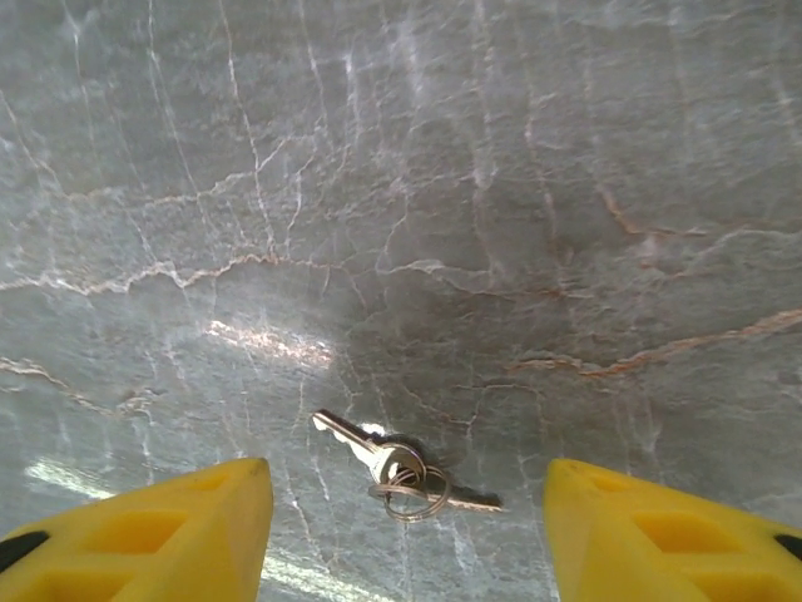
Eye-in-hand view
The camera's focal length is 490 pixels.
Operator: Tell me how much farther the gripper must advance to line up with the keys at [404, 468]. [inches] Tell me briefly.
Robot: The along-axis distance from the fingertips to the keys at [404, 468] works out to 0.7 in.
